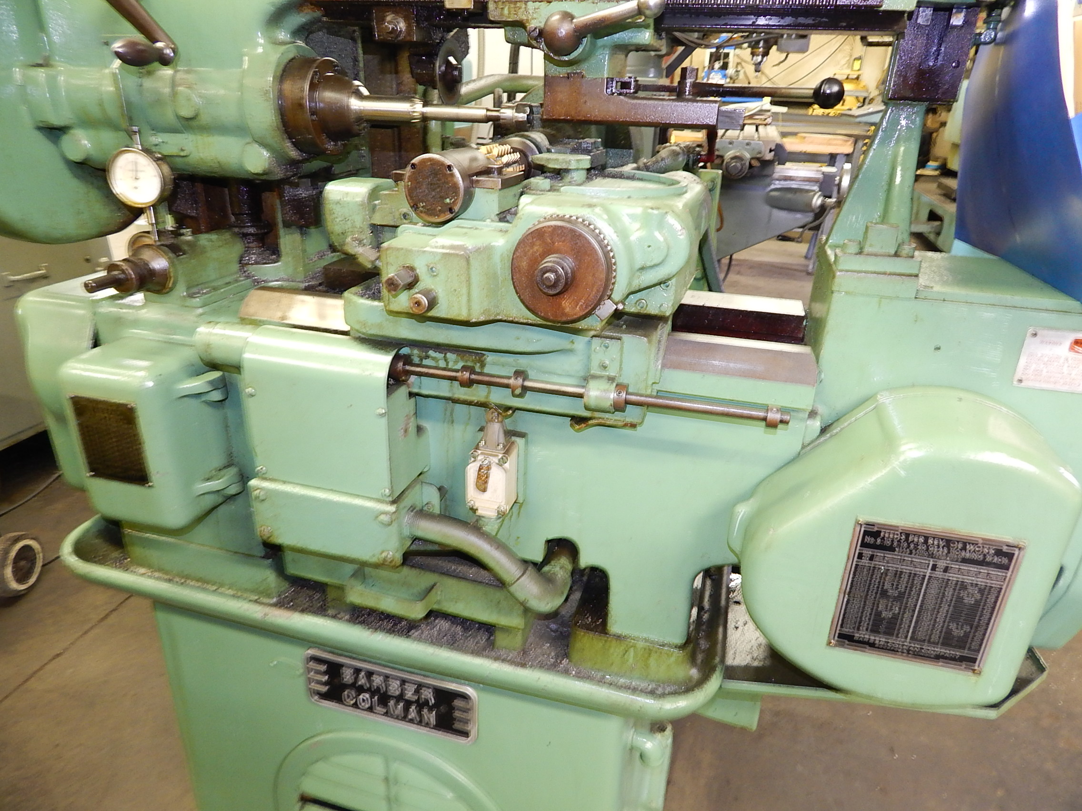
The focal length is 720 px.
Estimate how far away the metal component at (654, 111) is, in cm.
82.6
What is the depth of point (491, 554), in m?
0.793
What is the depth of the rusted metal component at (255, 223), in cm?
102.3
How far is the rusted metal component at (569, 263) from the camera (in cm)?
63.6
